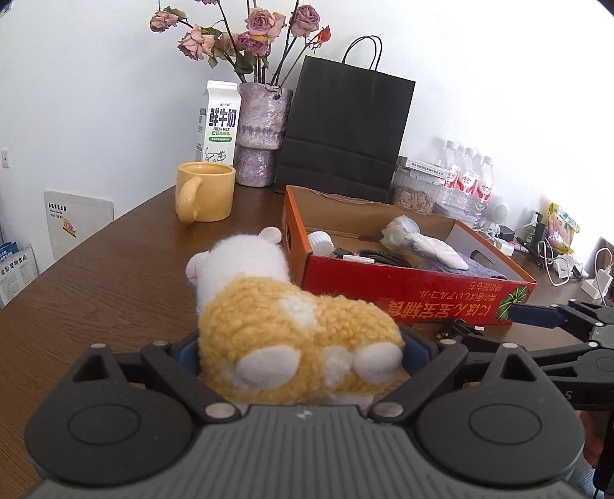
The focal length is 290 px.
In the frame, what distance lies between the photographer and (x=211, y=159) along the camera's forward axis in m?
0.557

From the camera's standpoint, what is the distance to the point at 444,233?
0.499 m

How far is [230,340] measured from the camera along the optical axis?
9.4 centimetres

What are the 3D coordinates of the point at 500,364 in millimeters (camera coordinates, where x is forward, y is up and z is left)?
(70, -34, -62)

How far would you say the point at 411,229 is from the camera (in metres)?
0.429

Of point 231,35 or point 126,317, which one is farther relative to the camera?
point 231,35

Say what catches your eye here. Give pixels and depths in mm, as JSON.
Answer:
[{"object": "fluffy yellow-and-white plush hamster toy", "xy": [283, 326], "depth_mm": 96}, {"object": "white crumpled cloth", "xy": [434, 245], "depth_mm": 361}, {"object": "white milk carton", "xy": [221, 123], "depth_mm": 528}, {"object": "black paper bag", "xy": [345, 130], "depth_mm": 577}, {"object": "yellow ceramic mug", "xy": [205, 192], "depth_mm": 394}]

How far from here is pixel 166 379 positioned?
0.227 feet

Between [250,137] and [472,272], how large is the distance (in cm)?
50.4

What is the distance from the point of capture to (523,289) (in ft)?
0.965

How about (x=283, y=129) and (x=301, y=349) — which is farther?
(x=283, y=129)

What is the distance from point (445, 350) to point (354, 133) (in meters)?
0.577

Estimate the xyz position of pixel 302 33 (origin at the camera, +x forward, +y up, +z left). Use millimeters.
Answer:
(433, 433, 5)

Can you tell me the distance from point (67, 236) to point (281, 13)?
109.0 centimetres

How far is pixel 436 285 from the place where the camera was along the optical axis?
26.1 centimetres

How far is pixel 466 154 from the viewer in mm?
650

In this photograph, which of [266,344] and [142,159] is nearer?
[266,344]

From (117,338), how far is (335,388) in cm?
19.0
